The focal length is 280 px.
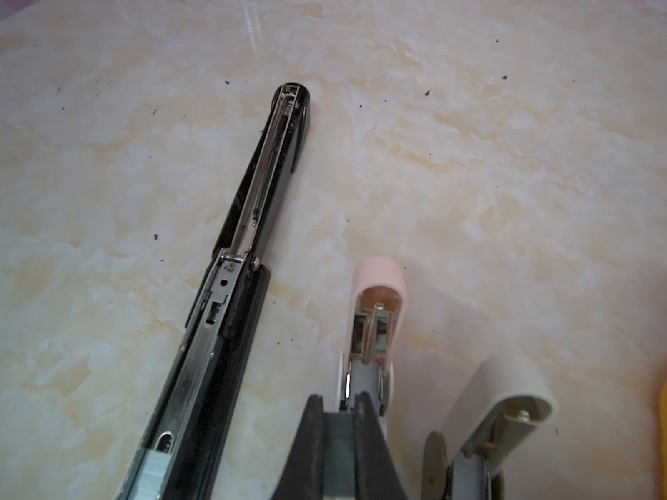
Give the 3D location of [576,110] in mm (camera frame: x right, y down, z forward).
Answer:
(221, -119, 252)

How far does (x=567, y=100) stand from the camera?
0.845 feet

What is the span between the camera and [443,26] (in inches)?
11.96

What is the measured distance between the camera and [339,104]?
0.25m

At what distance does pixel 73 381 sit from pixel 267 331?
0.11m

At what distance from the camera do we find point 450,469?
4.84 inches

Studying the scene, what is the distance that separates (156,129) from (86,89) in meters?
0.09

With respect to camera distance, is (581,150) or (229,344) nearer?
(229,344)

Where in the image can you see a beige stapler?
[501, 402]

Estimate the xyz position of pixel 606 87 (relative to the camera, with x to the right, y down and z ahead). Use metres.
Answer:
(0.262, -0.146, 0.266)

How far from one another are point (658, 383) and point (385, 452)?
0.648 ft

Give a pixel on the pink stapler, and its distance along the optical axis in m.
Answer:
(378, 298), 0.115 m

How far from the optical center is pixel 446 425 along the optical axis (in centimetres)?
12.8

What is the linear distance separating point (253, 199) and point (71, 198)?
0.14 metres

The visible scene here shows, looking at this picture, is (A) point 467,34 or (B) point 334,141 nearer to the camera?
(B) point 334,141

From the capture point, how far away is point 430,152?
22.8 centimetres

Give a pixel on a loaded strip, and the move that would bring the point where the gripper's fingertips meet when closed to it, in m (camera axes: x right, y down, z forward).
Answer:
(152,472), offset (-0.074, 0.035, 0.021)

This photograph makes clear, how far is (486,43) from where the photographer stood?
0.29 m

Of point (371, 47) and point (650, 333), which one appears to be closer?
point (650, 333)

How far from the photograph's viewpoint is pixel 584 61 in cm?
28.2
